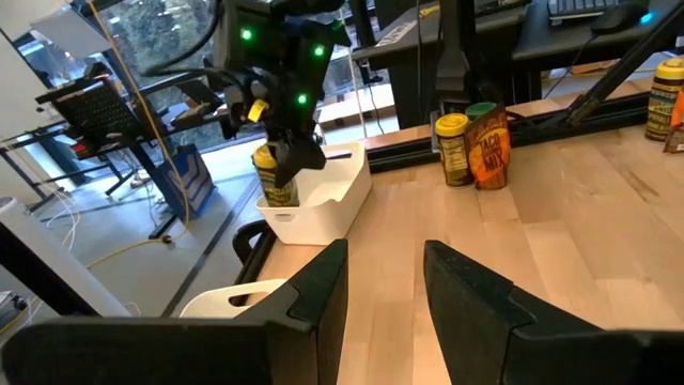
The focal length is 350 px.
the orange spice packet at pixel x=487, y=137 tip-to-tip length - 11.3cm
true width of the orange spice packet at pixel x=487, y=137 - 6.4cm
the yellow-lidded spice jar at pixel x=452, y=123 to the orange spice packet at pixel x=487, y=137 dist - 5.4cm
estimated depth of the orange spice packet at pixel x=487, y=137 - 48.7cm
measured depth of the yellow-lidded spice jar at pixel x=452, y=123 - 50.8cm
